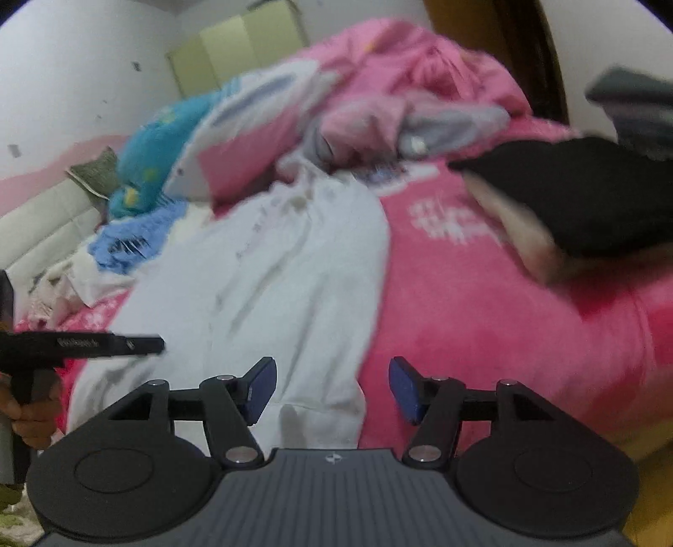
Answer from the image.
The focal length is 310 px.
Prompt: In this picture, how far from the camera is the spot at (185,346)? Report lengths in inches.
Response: 11.1

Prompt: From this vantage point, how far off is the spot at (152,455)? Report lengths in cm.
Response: 4.6

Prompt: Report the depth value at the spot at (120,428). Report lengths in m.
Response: 0.052

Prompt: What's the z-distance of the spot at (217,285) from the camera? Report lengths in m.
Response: 0.379

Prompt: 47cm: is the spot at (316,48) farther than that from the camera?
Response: Yes

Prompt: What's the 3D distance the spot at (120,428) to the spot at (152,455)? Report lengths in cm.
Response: 1.4

